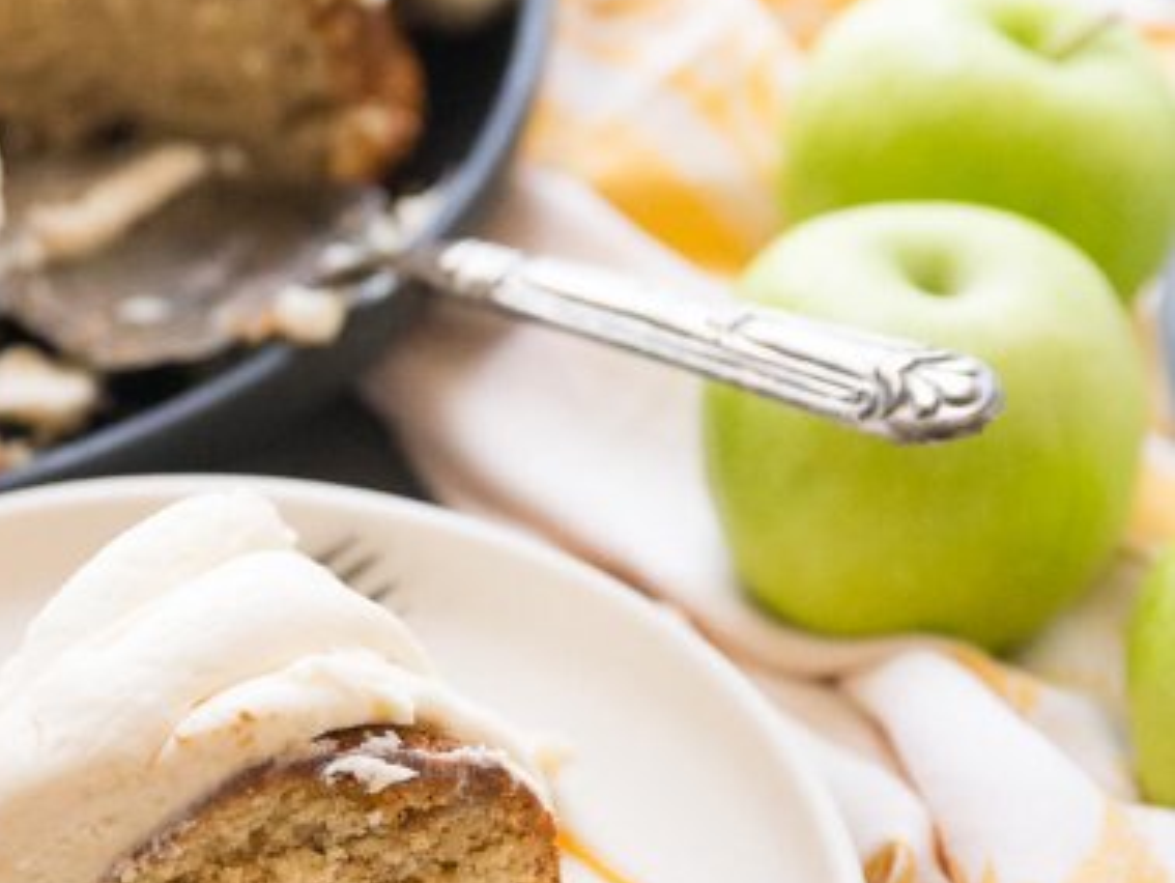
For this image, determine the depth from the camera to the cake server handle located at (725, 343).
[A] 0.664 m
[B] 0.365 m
A

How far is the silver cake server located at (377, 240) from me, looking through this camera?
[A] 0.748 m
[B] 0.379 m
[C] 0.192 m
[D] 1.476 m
A

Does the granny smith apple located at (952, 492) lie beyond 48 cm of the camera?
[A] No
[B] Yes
B

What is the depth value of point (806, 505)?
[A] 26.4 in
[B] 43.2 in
A

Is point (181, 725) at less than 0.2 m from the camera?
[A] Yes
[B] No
B

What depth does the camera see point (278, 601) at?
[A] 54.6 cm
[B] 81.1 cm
A

